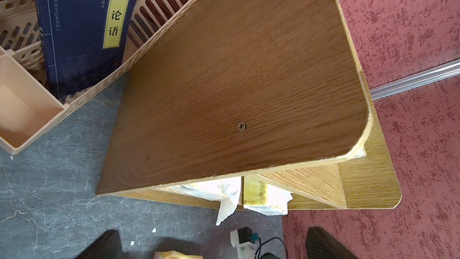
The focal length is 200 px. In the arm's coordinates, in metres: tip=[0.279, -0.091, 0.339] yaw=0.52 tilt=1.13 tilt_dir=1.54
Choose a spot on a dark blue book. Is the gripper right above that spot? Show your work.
Dark blue book: at (81, 32)
Spot straight below the gripper: (54, 225)
Offset right in the image ≈ -0.053 m (as if seen from straight overhead; perspective puts the point's pixel right of the landing spot)
Offset up in the image ≈ 0.247 m
Image right, in the arm's axes = (cos(yaw), sin(yaw)) = (cos(0.52), sin(0.52)) = (0.868, 0.497)
Image up, in the arm's axes = (-sin(yaw), cos(yaw)) = (-0.497, 0.868)
Move = offset right × image right + offset up × image up = -0.053 × (0.868, 0.497) + 0.247 × (-0.497, 0.868) = (-0.169, 0.188) m
New position = tip + move = (0.279, -0.091) + (-0.169, 0.188) = (0.110, 0.097) m
Length of the move = √((-0.169)² + 0.188²) = 0.253 m
Lined up (within 0.02 m)? 0.253 ≥ 0.02, so no
